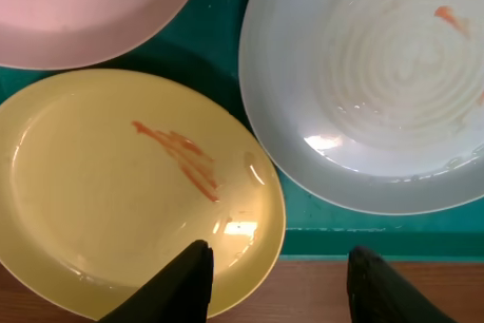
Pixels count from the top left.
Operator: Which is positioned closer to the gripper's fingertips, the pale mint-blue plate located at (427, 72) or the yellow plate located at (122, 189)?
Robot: pale mint-blue plate
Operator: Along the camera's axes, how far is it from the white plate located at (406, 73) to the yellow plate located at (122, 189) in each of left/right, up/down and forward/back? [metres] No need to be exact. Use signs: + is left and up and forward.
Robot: +0.17, -0.07, +0.04
